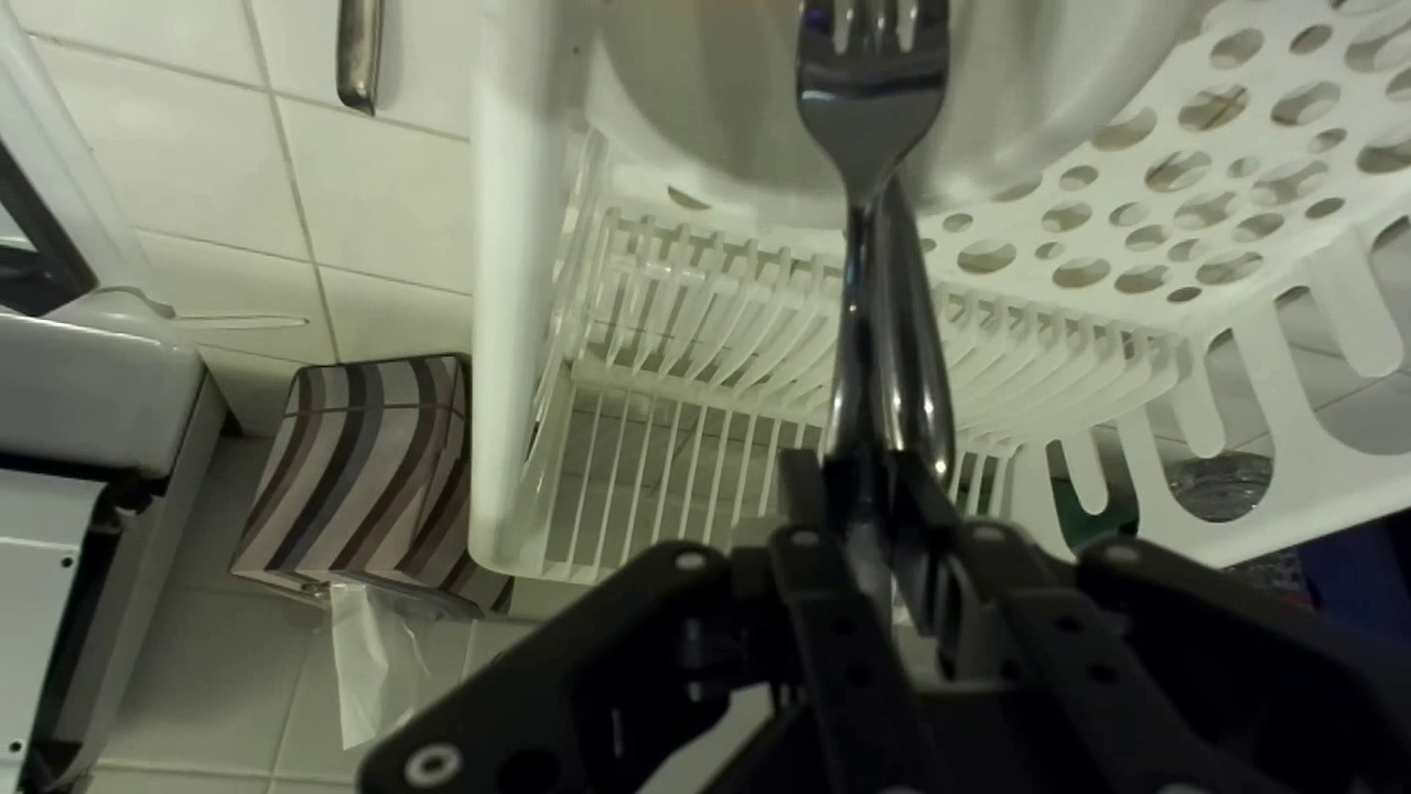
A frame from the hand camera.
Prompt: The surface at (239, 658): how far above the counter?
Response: 16.0 centimeters

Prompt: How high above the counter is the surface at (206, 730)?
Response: 20.5 centimeters

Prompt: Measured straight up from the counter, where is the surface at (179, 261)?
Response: 0.0 centimeters

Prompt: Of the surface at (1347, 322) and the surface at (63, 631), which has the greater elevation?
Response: the surface at (63, 631)

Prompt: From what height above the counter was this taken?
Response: 24.1 centimeters

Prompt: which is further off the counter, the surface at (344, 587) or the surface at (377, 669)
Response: the surface at (377, 669)

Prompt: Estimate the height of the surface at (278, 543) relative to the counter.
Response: 11.7 centimeters

